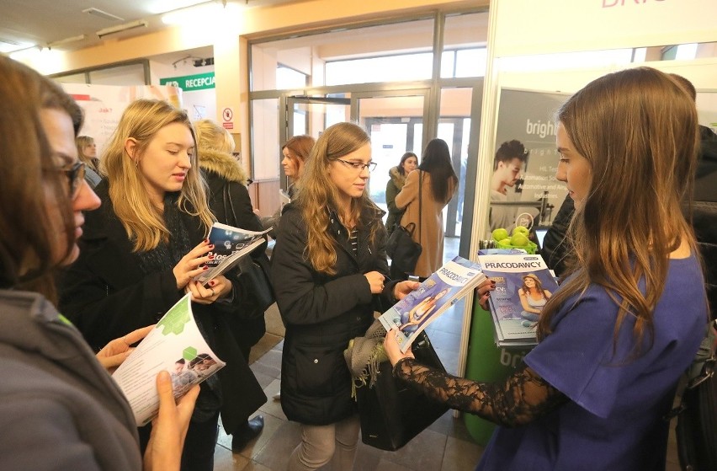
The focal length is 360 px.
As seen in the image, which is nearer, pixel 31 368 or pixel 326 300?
pixel 31 368

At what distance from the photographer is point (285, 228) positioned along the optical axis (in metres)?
1.43

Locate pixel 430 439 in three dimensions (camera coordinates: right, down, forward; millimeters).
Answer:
(440, 1245, 2230)

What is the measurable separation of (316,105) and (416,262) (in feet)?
12.5

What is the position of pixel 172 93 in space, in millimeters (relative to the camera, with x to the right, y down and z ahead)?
(-1971, -1501, 3875)

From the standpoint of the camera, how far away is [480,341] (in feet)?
6.77

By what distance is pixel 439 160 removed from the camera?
3.51 m

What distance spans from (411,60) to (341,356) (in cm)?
520

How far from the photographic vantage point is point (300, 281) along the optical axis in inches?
54.5

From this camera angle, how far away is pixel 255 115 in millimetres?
6195

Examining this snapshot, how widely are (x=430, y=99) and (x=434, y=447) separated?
4.03m

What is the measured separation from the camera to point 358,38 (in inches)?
222

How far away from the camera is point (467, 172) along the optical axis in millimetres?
4703

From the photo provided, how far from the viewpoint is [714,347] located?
2.68 feet

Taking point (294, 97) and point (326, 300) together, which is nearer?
point (326, 300)

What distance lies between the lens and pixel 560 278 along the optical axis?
121 centimetres

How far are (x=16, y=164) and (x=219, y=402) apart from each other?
1192 mm

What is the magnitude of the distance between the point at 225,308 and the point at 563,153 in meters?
1.28

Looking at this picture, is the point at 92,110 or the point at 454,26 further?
the point at 454,26

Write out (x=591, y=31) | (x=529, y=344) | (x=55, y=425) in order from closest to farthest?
(x=55, y=425)
(x=529, y=344)
(x=591, y=31)

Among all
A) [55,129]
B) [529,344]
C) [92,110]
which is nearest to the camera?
[55,129]

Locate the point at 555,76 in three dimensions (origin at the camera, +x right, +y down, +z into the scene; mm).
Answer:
(1102, -888, 2037)

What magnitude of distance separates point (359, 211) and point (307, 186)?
0.84 feet
